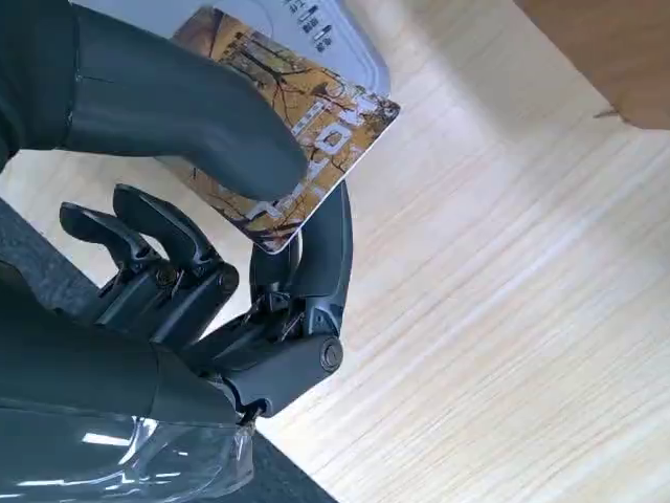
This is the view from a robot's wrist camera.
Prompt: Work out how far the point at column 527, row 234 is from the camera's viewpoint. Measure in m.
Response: Depth: 0.215 m.

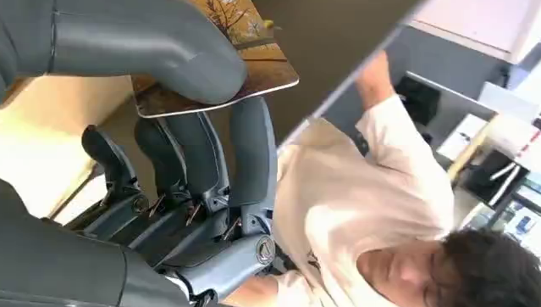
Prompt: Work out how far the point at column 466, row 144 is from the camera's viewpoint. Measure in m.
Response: Depth: 2.781 m.

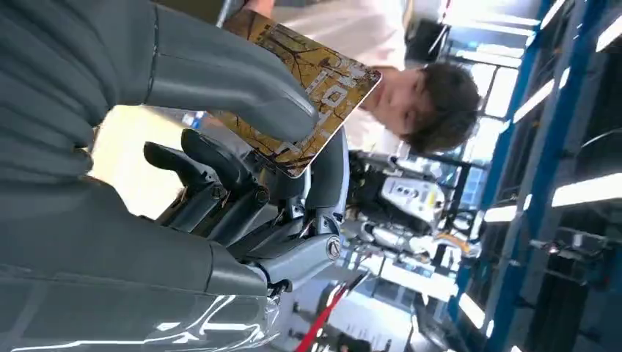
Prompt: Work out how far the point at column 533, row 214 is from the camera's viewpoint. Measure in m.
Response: Depth: 3.513 m.

